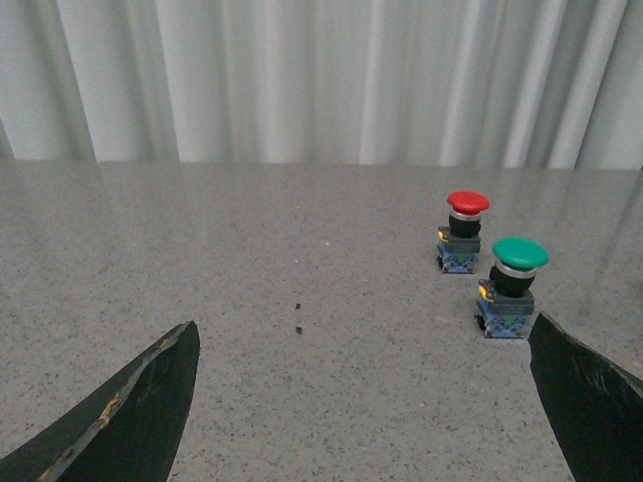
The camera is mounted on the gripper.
Q1. Project the fingertip-to-green button vector onto the approach axis: how long is it?
A1. around 0.17 m

Q2. Is the green button on the left or right of the gripper as seen in the photo?
A2. right

